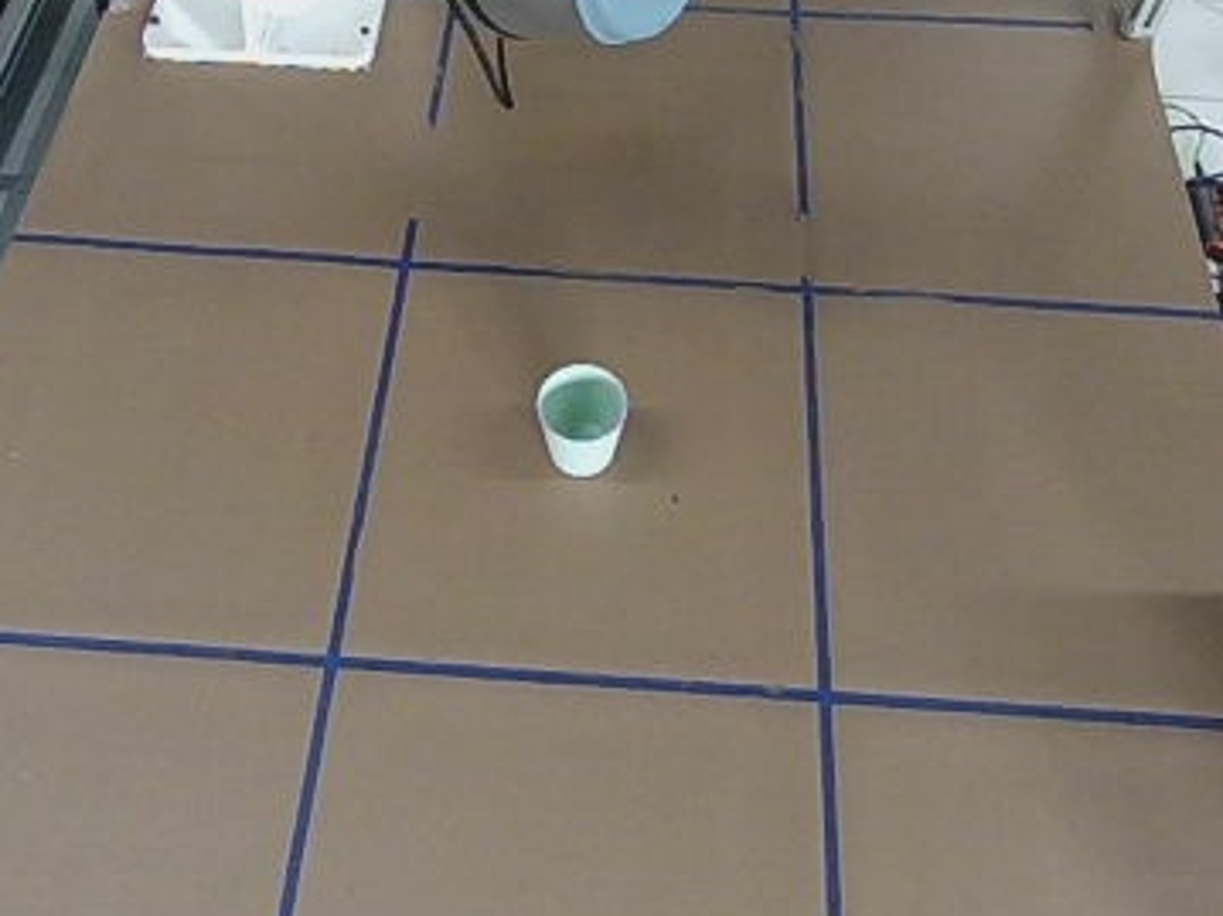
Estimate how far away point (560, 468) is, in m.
1.11
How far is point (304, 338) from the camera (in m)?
1.20
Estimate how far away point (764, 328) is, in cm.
121.1
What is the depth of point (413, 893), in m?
0.92
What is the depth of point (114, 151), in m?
1.34
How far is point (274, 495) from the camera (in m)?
1.11
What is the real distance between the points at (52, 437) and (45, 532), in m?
0.10
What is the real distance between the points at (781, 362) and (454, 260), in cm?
33.9
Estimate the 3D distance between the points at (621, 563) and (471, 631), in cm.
13.8
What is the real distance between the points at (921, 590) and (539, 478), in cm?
33.9
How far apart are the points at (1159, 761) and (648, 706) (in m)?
0.40
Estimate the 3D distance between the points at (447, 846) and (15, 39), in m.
2.10
